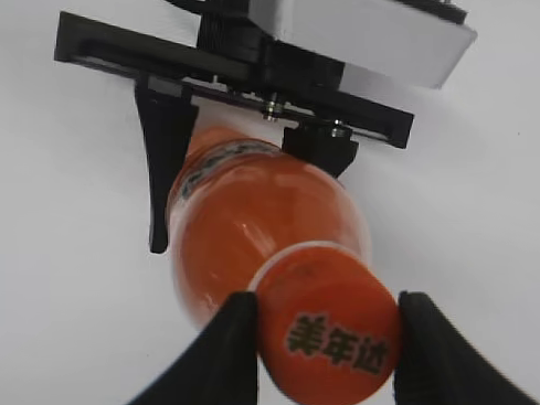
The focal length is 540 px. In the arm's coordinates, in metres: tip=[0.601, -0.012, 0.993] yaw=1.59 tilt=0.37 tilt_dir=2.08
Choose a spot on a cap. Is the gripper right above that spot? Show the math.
Cap: pixel (327, 348)
Spot straight below the gripper: (329, 335)
Offset right in the image ≈ -0.006 m
Offset up in the image ≈ 0.005 m (measured parallel to the ground, though from here the point appears below the landing spot)
Image right, in the arm's axes = (cos(yaw), sin(yaw)) = (cos(1.59), sin(1.59)) = (-0.019, 1.000)
Image up, in the arm's axes = (-sin(yaw), cos(yaw)) = (-1.000, -0.019)
Move = offset right × image right + offset up × image up = -0.006 × (-0.019, 1.000) + 0.005 × (-1.000, -0.019) = (-0.005, -0.006) m
Goal = tip + move = (0.601, -0.012) + (-0.005, -0.006) = (0.596, -0.018) m
Distance to move = √((-0.005)² + (-0.006)²) = 0.008 m
Lined up (within 0.02 m)? 0.008 < 0.02, so yes
